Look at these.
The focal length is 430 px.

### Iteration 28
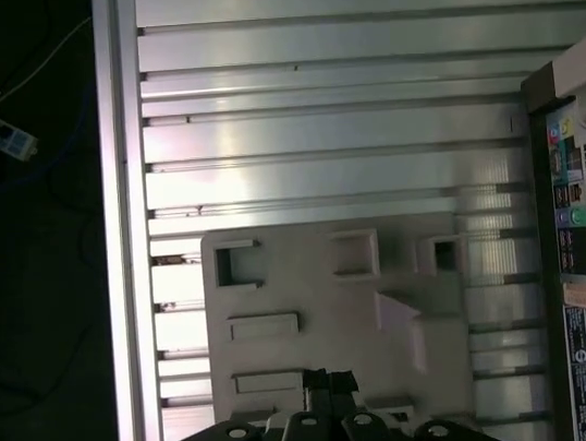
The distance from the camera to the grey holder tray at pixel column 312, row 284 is 35.6 cm.

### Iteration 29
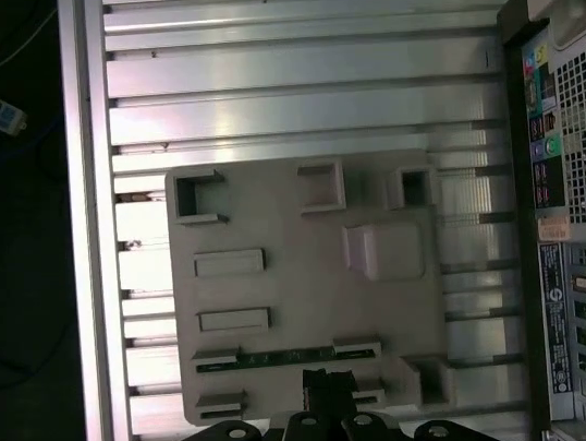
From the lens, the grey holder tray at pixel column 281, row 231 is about 34.7 cm away.

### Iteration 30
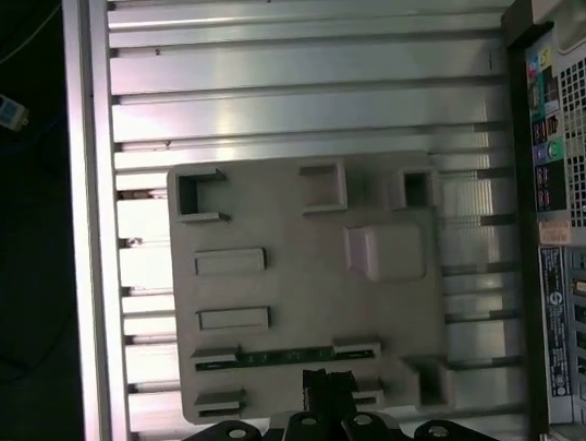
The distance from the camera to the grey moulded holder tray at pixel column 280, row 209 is 34.8 cm.

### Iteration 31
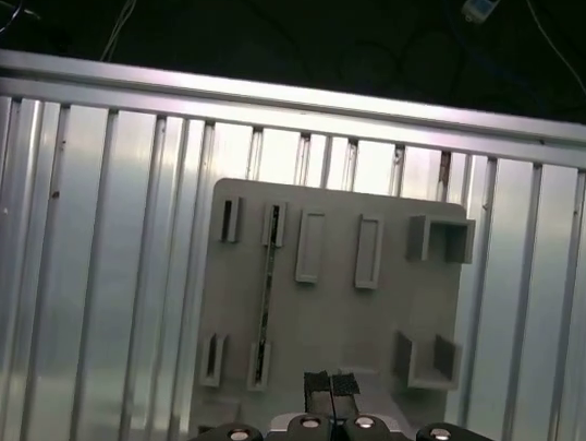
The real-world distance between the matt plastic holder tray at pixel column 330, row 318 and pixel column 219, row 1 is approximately 111.3 cm.
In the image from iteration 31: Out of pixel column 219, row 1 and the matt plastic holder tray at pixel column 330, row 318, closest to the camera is the matt plastic holder tray at pixel column 330, row 318.
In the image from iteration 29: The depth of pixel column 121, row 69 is 35.9 cm.
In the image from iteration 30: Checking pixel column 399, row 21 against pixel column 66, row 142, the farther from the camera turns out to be pixel column 66, row 142.
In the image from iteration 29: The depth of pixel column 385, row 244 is 21.1 cm.
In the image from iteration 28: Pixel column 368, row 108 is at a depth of 37.3 cm.
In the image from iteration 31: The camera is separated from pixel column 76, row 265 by 35.3 cm.
